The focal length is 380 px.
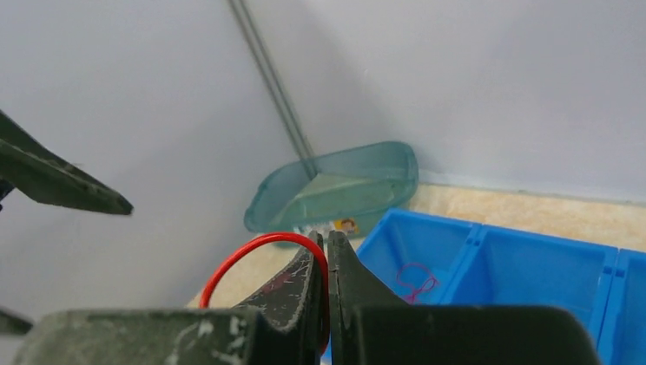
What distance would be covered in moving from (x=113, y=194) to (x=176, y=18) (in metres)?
0.70

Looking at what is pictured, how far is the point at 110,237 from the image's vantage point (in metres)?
0.70

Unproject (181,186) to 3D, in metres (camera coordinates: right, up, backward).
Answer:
(-0.294, -0.009, -0.791)

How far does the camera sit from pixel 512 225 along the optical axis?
0.63m

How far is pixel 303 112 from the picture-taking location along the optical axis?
960mm

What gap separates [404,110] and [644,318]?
51.5cm

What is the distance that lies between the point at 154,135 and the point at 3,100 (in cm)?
22.8

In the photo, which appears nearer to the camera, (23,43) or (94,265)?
(23,43)

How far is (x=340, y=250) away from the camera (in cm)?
11.9

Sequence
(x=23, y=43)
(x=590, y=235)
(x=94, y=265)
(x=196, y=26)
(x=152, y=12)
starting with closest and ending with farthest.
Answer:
(x=590, y=235)
(x=23, y=43)
(x=94, y=265)
(x=152, y=12)
(x=196, y=26)

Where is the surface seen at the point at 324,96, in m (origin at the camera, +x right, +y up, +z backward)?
(0.004, 0.201, -0.885)

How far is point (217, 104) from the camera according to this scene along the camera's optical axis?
0.84 metres

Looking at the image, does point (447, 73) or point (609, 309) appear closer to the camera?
point (609, 309)

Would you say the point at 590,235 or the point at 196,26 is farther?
the point at 196,26

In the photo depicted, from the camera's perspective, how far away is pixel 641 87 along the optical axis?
503 millimetres

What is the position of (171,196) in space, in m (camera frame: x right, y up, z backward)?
(-0.308, -0.028, -0.776)

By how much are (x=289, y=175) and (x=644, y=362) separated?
74.4 centimetres

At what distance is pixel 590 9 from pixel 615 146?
217mm

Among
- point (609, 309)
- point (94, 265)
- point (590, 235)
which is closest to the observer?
point (609, 309)

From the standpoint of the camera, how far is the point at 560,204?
62.9cm

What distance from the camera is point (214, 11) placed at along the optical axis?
820 mm

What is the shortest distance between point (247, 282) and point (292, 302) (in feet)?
2.35

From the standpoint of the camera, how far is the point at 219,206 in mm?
860
